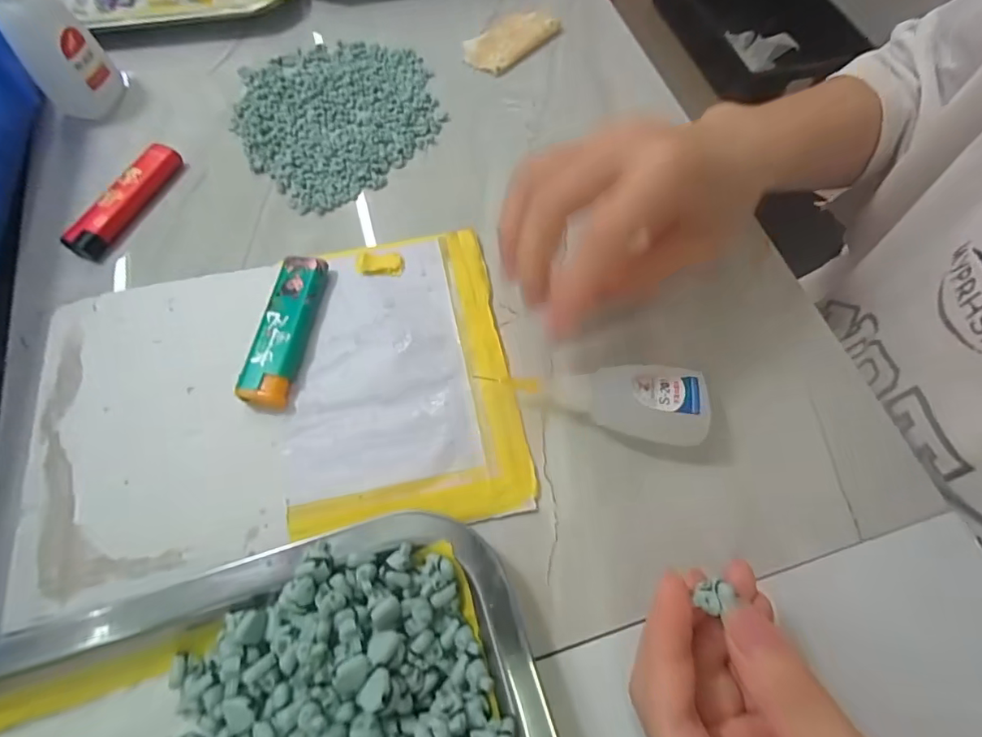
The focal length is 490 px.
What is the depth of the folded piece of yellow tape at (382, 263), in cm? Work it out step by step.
Endpoints: (355, 263), (404, 263)
Physical span ~ 2.6 cm
Span in pixels = 404 - 355 = 49 px
Distance from the camera = focal length * physical span / span in pixels = 490 * 2.6 / 49 = 26.0 cm
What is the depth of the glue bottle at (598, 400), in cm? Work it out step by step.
Endpoints: (477, 377), (711, 410)
Physical span ~ 10.8 cm
Span in pixels = sqrt((711 - 477)**2 + (410 - 377)**2) = 236 px
Distance from the camera = focal length * physical span / span in pixels = 490 * 10.8 / 236 = 22.4 cm
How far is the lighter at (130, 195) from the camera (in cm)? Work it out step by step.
Endpoints: (176, 151), (76, 255)
Physical span ~ 8.1 cm
Span in pixels = sqrt((176 - 76)**2 + (255 - 151)**2) = 144 px
Distance from the camera = focal length * physical span / span in pixels = 490 * 8.1 / 144 = 27.6 cm
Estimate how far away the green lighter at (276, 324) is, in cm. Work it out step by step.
Endpoints: (310, 257), (257, 408)
Physical span ~ 7.8 cm
Span in pixels = sqrt((310 - 257)**2 + (408 - 257)**2) = 160 px
Distance from the camera = focal length * physical span / span in pixels = 490 * 7.8 / 160 = 23.9 cm
